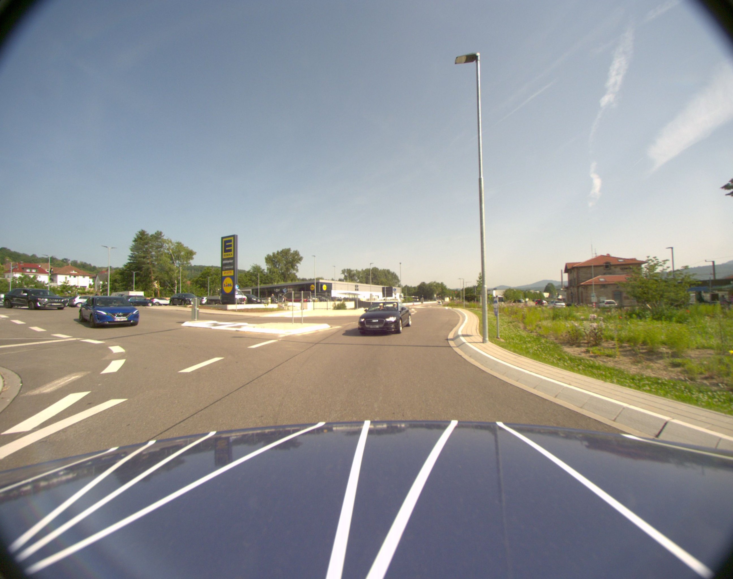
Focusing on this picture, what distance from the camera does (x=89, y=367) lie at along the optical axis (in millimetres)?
6860

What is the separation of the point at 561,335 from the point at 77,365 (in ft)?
45.8

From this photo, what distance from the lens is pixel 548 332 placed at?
27.3 feet

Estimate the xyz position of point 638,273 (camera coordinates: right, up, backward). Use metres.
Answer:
(11.65, 0.82, -11.10)

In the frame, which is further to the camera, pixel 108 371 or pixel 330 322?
pixel 330 322

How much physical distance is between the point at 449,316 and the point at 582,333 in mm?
11865

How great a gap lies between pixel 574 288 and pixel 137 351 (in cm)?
7387

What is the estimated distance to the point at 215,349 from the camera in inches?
358

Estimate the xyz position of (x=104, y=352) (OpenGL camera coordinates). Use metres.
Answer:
(-8.78, -2.01, -8.57)

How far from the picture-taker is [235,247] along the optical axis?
94.5 ft

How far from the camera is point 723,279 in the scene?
27.0 m

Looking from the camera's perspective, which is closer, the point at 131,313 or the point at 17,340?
the point at 17,340

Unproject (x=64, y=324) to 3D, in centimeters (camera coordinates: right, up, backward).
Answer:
(-1714, -182, -1455)

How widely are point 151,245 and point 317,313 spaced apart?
81526 millimetres

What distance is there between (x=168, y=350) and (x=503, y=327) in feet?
44.3

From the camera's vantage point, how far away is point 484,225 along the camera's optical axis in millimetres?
6960

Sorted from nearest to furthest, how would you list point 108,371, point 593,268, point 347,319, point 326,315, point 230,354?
point 108,371 < point 230,354 < point 347,319 < point 326,315 < point 593,268

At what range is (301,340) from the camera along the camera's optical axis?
1080 centimetres

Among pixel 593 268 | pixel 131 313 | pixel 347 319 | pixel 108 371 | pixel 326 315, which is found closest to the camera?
pixel 108 371

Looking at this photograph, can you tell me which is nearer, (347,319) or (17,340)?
(17,340)

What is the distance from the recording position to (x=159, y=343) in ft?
33.5

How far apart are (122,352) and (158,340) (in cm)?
245

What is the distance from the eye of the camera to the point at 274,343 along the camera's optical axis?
33.1 ft
